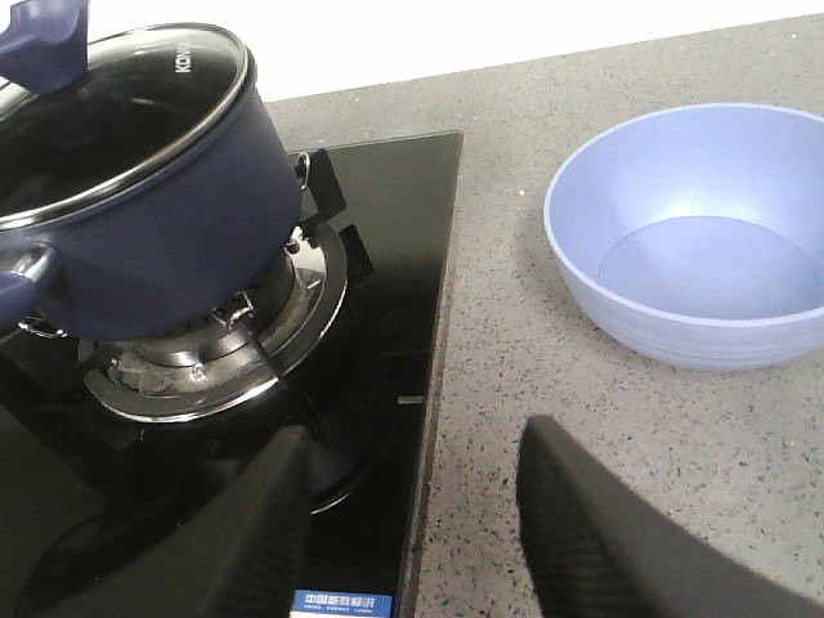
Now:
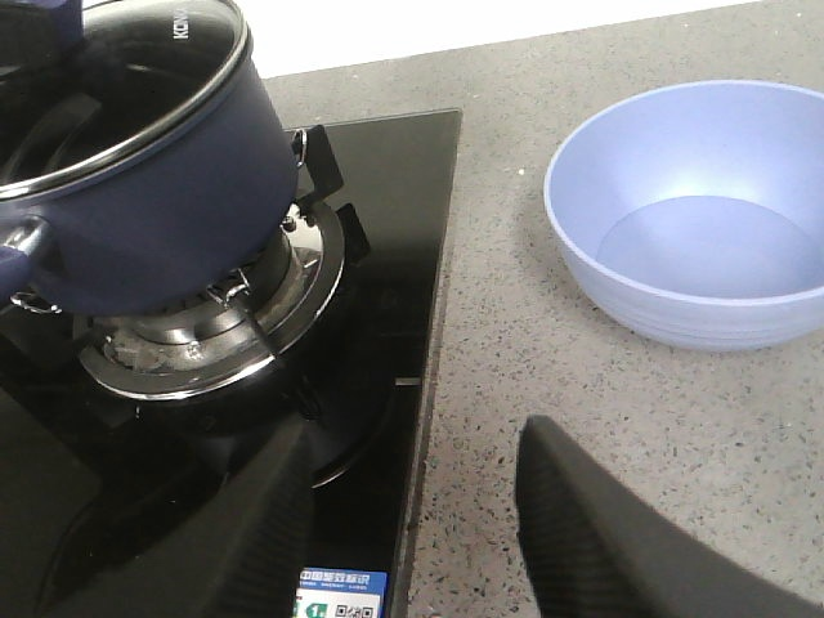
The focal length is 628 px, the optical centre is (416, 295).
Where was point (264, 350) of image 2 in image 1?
[268, 372]
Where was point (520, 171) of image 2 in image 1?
[521, 192]
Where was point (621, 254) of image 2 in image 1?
[621, 274]
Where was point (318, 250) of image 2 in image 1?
[321, 271]
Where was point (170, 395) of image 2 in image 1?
[175, 418]
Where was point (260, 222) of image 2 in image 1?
[265, 245]
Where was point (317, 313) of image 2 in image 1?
[321, 334]
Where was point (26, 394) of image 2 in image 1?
[31, 417]
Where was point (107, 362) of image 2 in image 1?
[112, 385]
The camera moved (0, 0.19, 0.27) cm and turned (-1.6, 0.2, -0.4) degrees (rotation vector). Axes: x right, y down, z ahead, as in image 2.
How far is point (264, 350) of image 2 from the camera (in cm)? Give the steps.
In image 1: (268, 372)
Lens distortion: small
Without the rotation = (268, 372) rotated by (1.6, -0.2, 0.4) degrees = (266, 353)
Parallax in y = 353 − 350 = 3 px, too small to triangulate
Depth by eye ≈ 35.4 cm
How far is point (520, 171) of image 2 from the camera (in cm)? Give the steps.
In image 1: (521, 192)
Lens distortion: small
Without the rotation = (521, 192) rotated by (1.6, -0.2, 0.4) degrees = (520, 175)
Parallax in y = 175 − 171 = 4 px, too small to triangulate
Depth by eye ≈ 43.0 cm
